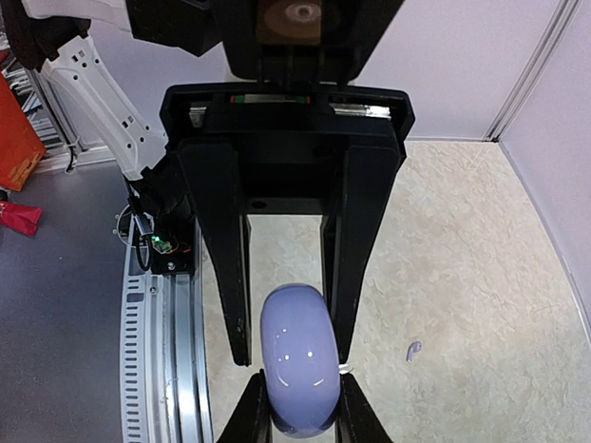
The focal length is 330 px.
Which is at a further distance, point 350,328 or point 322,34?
point 350,328

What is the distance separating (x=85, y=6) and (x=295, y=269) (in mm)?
426

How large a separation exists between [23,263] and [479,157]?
978mm

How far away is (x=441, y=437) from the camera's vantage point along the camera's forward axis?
1.171ft

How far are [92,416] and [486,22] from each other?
3.086ft

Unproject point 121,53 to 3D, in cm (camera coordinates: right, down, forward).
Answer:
(-30.2, -28.9, 45.3)

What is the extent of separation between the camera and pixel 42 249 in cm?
46.2

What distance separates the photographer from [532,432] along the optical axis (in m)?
0.349

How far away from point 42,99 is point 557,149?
3.490ft

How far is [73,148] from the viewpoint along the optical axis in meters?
0.569

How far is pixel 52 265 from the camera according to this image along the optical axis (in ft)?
1.474

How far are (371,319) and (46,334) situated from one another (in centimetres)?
51.4

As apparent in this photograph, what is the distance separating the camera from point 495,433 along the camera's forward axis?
35.4 cm

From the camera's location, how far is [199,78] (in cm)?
53.4

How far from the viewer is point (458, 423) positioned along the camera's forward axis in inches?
14.47

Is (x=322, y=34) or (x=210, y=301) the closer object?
(x=322, y=34)

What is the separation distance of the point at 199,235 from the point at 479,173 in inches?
23.30

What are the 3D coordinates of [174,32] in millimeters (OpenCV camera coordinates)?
(-74, -115, 166)

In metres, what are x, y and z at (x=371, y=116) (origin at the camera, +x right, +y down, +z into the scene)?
(0.030, -0.041, 0.121)

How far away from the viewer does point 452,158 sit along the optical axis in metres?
0.652

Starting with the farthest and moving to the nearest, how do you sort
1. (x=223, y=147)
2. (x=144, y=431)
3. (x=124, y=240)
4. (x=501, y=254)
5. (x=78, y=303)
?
(x=501, y=254) → (x=124, y=240) → (x=78, y=303) → (x=144, y=431) → (x=223, y=147)

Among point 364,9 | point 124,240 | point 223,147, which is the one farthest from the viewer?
point 124,240

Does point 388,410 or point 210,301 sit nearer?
point 388,410
